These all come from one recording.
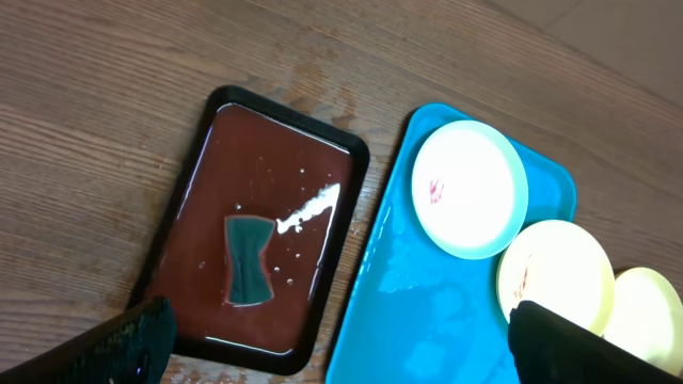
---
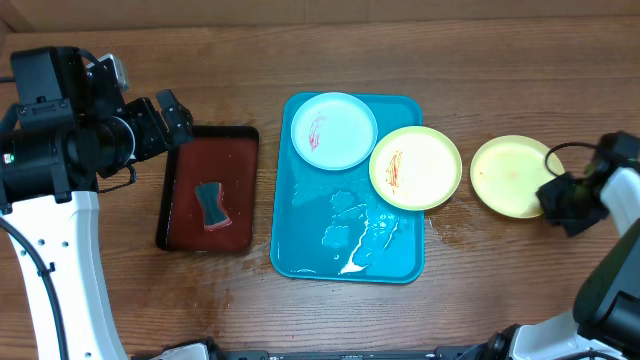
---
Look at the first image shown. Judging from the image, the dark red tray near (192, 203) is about 28.6 cm long.
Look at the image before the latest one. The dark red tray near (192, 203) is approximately 19.7 cm in width.
